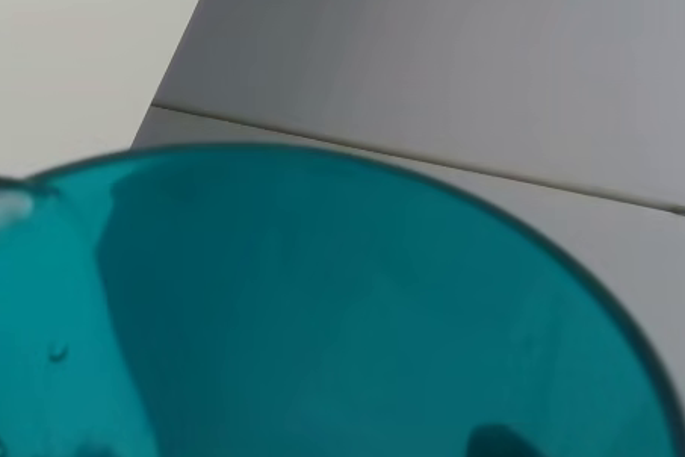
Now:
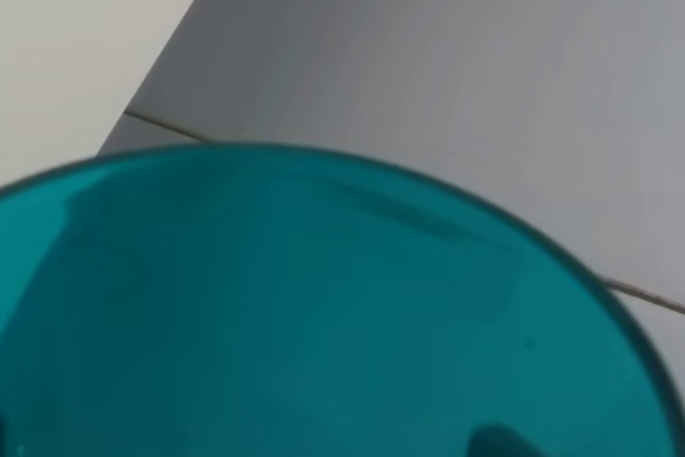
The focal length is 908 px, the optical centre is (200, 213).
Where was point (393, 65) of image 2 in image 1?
[421, 21]
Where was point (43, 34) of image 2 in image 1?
[56, 32]
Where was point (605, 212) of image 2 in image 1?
[660, 140]
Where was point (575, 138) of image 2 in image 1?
[619, 68]
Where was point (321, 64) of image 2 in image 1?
[347, 30]
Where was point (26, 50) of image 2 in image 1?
[41, 50]
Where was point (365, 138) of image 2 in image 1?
[400, 98]
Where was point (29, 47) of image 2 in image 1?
[44, 47]
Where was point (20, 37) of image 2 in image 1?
[33, 37]
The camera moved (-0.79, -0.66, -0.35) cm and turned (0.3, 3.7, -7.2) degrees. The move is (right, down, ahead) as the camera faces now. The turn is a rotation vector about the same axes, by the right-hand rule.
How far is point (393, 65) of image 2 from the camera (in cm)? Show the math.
In image 1: (421, 21)
Lens distortion: small
Without the rotation = (421, 21) rotated by (-0.3, -3.7, 7.2) degrees = (381, 54)
Parallax in x = 381 - 393 = -12 px
Pixels from centre = 381 - 200 = 181 px
Depth = (focal length * move right - pixels from centre * move ahead) / parallax = (908 * (-0.79) - 181 * (-0.35)) / (-12) = (-717.32 - (-63.35)) / (-12) = -653.97 / (-12) = 54.5 cm
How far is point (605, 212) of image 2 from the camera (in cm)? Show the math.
In image 1: (660, 140)
Lens distortion: too large to triangulate
Estimated depth ~ 47.5 cm
